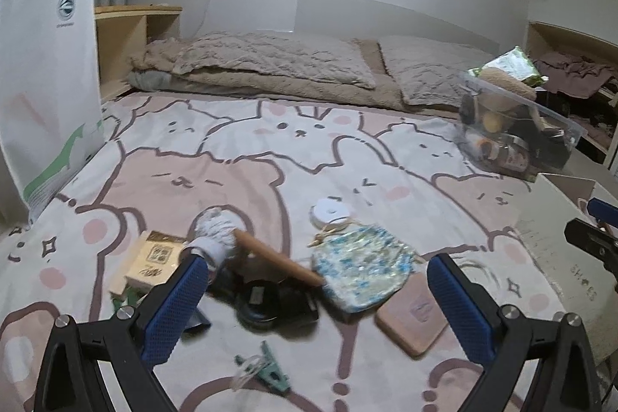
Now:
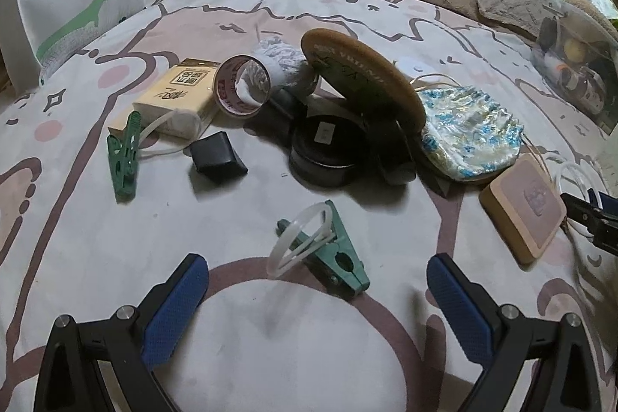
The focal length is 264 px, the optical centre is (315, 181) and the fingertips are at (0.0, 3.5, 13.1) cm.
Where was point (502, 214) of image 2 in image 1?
[389, 328]
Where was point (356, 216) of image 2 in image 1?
[282, 347]
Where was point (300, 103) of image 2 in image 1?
[238, 276]
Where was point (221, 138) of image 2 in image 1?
[193, 312]
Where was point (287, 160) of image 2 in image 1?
[236, 314]
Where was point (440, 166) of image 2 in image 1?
[338, 306]
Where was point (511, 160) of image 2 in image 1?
[399, 286]
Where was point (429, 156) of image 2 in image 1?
[330, 300]
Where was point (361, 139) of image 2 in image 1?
[279, 300]
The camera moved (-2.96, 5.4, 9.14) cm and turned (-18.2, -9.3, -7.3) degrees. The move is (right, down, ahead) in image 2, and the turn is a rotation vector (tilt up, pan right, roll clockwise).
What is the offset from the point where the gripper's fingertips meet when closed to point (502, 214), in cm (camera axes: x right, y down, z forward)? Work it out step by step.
In image 1: (389, 328)
Lens distortion: too large to triangulate
Depth by eye ≈ 13.7 cm
Right of the camera ≈ 12.0 cm
Down from the camera ≈ 2.1 cm
Offset = (right, down, depth) - fingertips = (12.0, 2.1, 13.7) - (0.0, 3.5, 13.1) = (12.0, -1.4, 0.6) cm
Is that point where the fingertips would close? no
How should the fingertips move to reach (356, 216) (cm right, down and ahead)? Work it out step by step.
In image 1: (282, 347)
Lens distortion: too large to triangulate
Depth by eye ≈ 14.3 cm
Right of the camera = (x - centre x) * depth / focal length = (356 - 315) * 14.3 / 264 = 2.2 cm
Down from the camera = (y - centre y) * depth / focal length = (216 - 181) * 14.3 / 264 = 1.9 cm
Offset = (right, down, depth) - fingertips = (2.2, 1.9, 14.3) - (0.0, 3.5, 13.1) = (2.2, -1.6, 1.2) cm
Is that point where the fingertips would close? no
